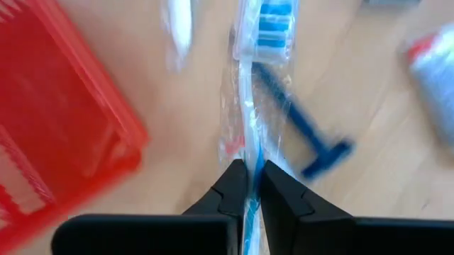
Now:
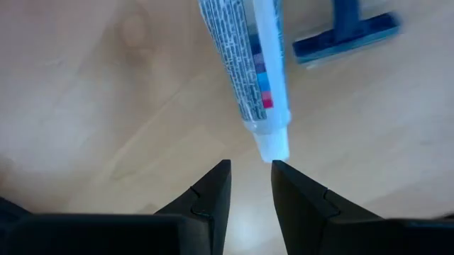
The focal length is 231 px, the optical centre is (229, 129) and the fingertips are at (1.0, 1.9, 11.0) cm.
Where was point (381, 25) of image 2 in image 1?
[340, 148]
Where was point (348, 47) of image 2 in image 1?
[330, 166]
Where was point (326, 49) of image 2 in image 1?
[319, 170]
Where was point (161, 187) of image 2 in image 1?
out of view
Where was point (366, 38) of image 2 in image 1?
[337, 159]
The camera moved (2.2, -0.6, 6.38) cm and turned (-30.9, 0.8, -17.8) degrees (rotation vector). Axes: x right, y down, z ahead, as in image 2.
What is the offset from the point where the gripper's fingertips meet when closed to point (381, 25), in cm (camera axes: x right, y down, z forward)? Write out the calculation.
Match in image 1: (340, 148)
Lens distortion: small, but the parallax is too slight for a reliable depth
Depth by eye: about 9.2 cm
Right of the camera = (x - centre x) * depth / focal length = (381 - 229) * 9.2 / 231 = 6.1 cm
Down from the camera = (y - centre y) * depth / focal length = (25 - 129) * 9.2 / 231 = -4.1 cm
Offset = (right, down, depth) - fingertips = (6.1, -4.1, 9.2) - (1.0, 1.9, 11.0) = (5.1, -6.0, -1.8) cm
Between the fingers? no
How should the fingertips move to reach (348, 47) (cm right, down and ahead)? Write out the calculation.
Match in image 1: (330, 166)
Lens distortion: small, but the parallax is too slight for a reliable depth
Depth by eye: about 9.6 cm
Right of the camera = (x - centre x) * depth / focal length = (348 - 229) * 9.6 / 231 = 4.9 cm
Down from the camera = (y - centre y) * depth / focal length = (47 - 129) * 9.6 / 231 = -3.4 cm
Offset = (right, down, depth) - fingertips = (4.9, -3.4, 9.6) - (1.0, 1.9, 11.0) = (3.9, -5.3, -1.4) cm
Between the fingers? no
